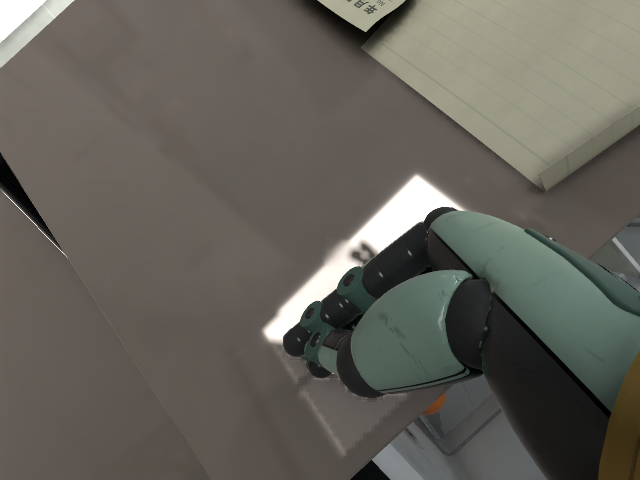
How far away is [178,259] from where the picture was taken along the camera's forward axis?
0.184m

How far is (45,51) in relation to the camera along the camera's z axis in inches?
9.06

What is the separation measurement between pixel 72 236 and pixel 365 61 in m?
0.183

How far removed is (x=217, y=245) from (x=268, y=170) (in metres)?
0.046

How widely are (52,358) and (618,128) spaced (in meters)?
0.332

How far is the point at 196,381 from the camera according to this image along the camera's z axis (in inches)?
6.70

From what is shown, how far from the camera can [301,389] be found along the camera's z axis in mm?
161

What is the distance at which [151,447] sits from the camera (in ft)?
0.803

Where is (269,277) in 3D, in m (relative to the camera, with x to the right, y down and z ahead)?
(-0.024, 0.018, 0.174)

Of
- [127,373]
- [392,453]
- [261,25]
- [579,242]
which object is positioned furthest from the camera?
[392,453]

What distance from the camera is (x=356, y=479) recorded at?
1.103 ft

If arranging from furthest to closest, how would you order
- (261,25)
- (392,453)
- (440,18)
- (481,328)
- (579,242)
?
1. (392,453)
2. (261,25)
3. (440,18)
4. (579,242)
5. (481,328)

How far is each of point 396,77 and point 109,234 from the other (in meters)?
0.171

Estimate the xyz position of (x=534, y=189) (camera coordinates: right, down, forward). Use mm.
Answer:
(94, -22, 160)

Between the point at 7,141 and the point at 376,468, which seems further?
the point at 376,468

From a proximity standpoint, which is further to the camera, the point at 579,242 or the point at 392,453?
the point at 392,453

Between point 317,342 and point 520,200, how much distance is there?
10.8cm

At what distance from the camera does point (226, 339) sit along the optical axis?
172 millimetres

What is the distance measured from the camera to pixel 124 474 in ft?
0.804

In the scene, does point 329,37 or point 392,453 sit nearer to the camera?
point 329,37

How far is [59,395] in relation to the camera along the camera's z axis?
0.241 m

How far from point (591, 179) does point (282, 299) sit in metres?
0.145

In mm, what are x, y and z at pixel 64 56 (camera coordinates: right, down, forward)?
(-159, -114, 226)
